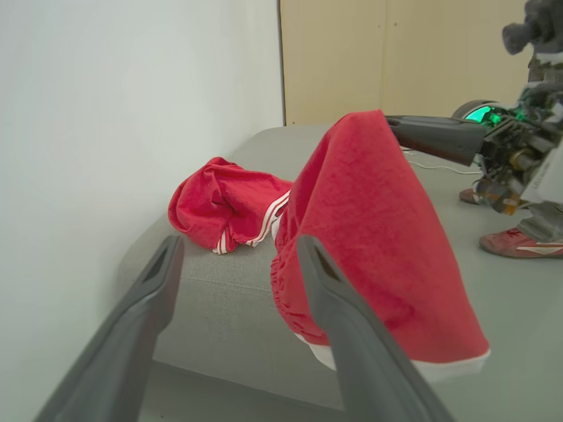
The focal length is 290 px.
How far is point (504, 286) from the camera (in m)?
0.775
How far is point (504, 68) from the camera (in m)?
1.404
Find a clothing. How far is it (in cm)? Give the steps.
Location: (229, 200)
Edges: (177, 188), (270, 224)
Size in pixels = sqrt((270 - 177)**2 + (224 - 188)**2) = 100 px
True size ~ 17.2 cm
Depth = focal length * true size / size in pixels = 290 * 17.2 / 100 = 49.9 cm
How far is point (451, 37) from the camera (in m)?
1.440
